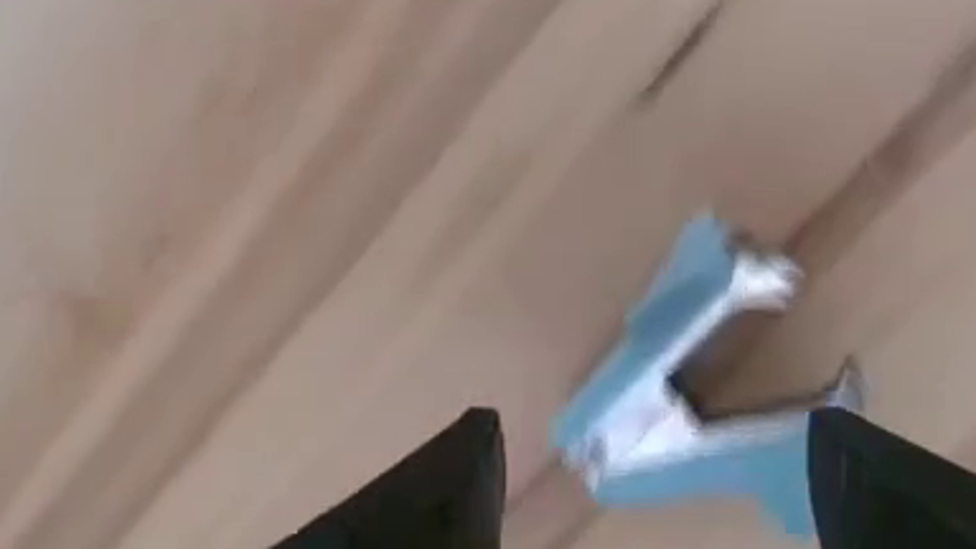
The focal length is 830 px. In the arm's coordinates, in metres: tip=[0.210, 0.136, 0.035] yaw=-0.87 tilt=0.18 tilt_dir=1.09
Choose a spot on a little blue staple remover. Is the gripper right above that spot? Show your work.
Little blue staple remover: at (651, 456)
Going straight down, the gripper lands at: (660, 372)
Gap right in the image ≈ -0.001 m
Gap up in the image ≈ -0.017 m
Image right, in the arm's axes = (cos(yaw), sin(yaw)) = (cos(-0.87), sin(-0.87)) = (0.645, -0.764)
Image up, in the arm's axes = (-sin(yaw), cos(yaw)) = (0.764, 0.645)
Move = gap right × image right + gap up × image up = -0.001 × (0.645, -0.764) + (-0.017) × (0.764, 0.645) = (-0.014, -0.010) m
Goal = tip + move = (0.210, 0.136) + (-0.014, -0.010) = (0.196, 0.126) m
Length of the move = √((-0.014)² + (-0.010)²) = 0.017 m
Lined up (within 0.02 m)? 0.017 < 0.02, so yes
